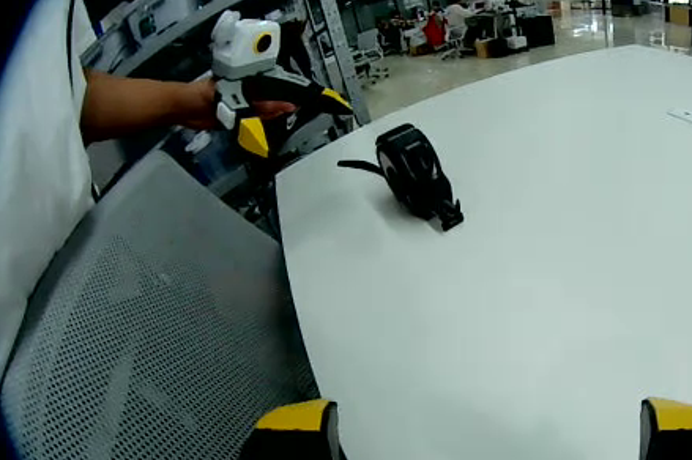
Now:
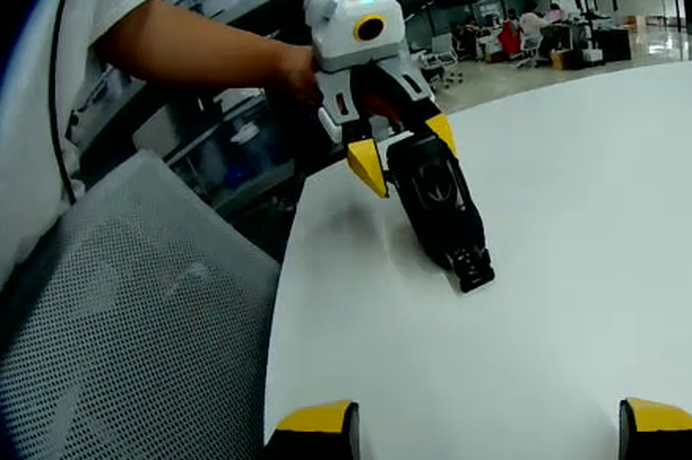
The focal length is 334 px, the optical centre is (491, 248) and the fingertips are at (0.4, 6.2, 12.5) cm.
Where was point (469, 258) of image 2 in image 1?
[445, 208]
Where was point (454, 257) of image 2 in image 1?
[435, 209]
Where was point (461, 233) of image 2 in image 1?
[437, 195]
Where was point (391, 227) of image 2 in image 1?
[376, 202]
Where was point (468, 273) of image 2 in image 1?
[447, 216]
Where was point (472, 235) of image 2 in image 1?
[444, 195]
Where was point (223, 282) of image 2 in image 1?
[240, 262]
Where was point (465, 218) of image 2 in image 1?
[439, 183]
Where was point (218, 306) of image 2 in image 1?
[240, 281]
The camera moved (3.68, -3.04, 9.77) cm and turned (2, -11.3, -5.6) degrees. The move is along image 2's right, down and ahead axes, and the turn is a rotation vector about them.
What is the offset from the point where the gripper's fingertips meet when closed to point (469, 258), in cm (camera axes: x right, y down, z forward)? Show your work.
In image 1: (445, 208)
Lens distortion: small
With the camera's turn undone = (445, 208) rotated by (-2, 11.3, 5.6) degrees = (515, 219)
Shift in x = 515 - 469 = 46 px
Pixels from centre = 515 - 491 = 24 px
Depth = (focal length × move right - pixels from centre × move ahead) / shift = (334 × 3.68 - 24 × 9.77) / 46 = (1229.12 - 234.48) / 46 = 994.64 / 46 = 21.6 cm
Right of the camera = (x - centre x) × depth / focal length = (469 - 491) × 21.6 / 334 = -1.4 cm
Down from the camera = (y - centre y) × depth / focal length = (258 - 248) × 21.6 / 334 = 0.6 cm
From the fingertips = (right, down, depth) - fingertips = (-1.4, 0.6, 21.6) - (0.4, 6.2, 12.5) = (-1.8, -5.6, 9.1) cm
Would closing now pinch that exact spot? no
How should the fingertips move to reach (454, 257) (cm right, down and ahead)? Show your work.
In image 1: (435, 209)
Lens distortion: small
With the camera's turn undone = (435, 209) rotated by (-2, 11.3, 5.6) degrees = (505, 219)
Shift in x = 505 - 454 = 51 px
Pixels from centre = 505 - 491 = 14 px
Depth = (focal length × move right - pixels from centre × move ahead) / shift = (334 × 3.68 - 14 × 9.77) / 51 = (1229.12 - 136.78) / 51 = 1092.34 / 51 = 21.4 cm
Right of the camera = (x - centre x) × depth / focal length = (454 - 491) × 21.4 / 334 = -2.4 cm
Down from the camera = (y - centre y) × depth / focal length = (257 - 248) × 21.4 / 334 = 0.6 cm
From the fingertips = (right, down, depth) - fingertips = (-2.4, 0.6, 21.4) - (0.4, 6.2, 12.5) = (-2.8, -5.6, 8.9) cm
Would closing now pinch that exact spot? no
